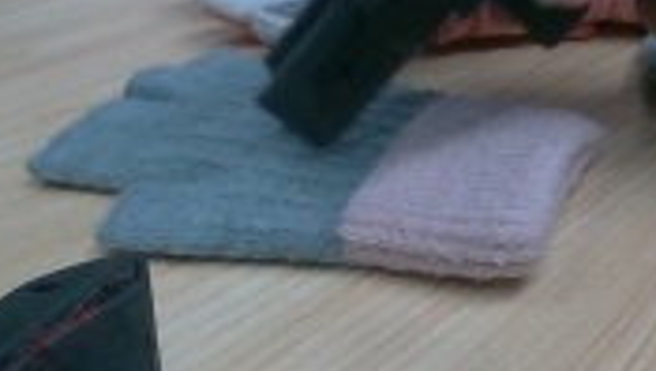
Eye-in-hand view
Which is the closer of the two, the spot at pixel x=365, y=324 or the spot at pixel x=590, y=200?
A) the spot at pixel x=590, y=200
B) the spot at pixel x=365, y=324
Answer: B)
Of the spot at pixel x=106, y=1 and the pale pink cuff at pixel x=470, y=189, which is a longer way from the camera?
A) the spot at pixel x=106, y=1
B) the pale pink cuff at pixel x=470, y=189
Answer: A)
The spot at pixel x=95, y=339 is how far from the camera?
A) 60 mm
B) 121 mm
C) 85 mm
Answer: C)
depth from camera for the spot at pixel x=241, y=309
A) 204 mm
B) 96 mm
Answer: A)
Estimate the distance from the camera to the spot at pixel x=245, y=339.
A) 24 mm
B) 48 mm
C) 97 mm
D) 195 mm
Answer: D)
